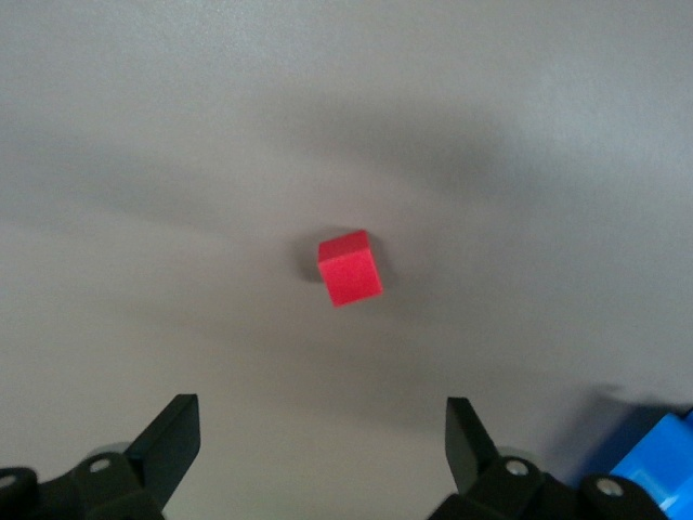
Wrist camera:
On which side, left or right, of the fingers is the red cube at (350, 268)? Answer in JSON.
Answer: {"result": "right"}
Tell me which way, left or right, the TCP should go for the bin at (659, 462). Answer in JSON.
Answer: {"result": "right"}
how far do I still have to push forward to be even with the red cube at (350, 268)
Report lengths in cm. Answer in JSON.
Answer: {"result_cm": 10.7}
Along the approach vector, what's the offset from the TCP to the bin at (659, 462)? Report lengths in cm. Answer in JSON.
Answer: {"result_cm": 15.5}
